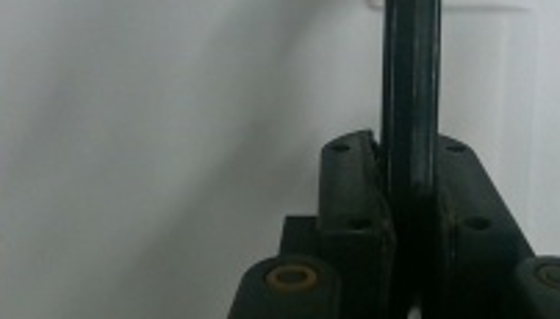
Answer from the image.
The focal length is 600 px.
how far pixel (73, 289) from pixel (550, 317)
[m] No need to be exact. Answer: Around 0.17 metres.
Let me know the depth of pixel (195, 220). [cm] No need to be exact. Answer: Around 20 centimetres.
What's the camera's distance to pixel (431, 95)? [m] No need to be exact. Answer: Around 0.08 metres.
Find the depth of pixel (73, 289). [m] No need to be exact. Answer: Around 0.20 metres.
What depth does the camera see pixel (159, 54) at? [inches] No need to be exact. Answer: Around 7 inches.
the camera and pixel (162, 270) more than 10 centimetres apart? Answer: Yes.
